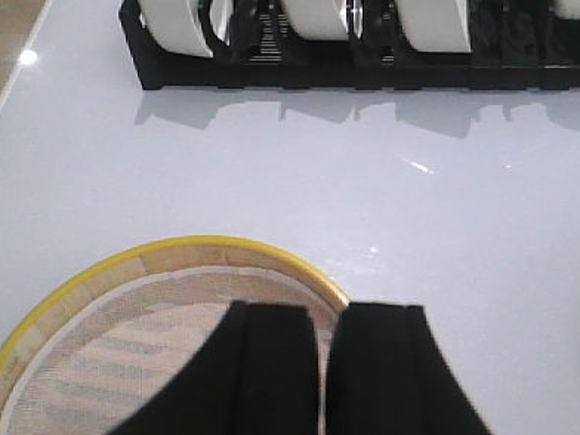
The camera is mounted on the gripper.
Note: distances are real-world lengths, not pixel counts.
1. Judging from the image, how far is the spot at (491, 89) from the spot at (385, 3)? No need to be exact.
I'd say 5 in.
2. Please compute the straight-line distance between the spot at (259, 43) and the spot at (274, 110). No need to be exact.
Roughly 3 in in a straight line.
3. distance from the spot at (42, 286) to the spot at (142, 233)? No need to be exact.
3 in
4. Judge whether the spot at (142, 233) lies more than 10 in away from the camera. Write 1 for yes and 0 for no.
1
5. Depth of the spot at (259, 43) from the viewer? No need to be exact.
It's about 25 in away.
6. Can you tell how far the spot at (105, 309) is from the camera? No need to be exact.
It's about 18 in away.
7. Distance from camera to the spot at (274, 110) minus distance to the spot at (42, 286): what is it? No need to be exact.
Looks like 3 in.
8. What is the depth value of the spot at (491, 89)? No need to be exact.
It's roughly 23 in from the lens.
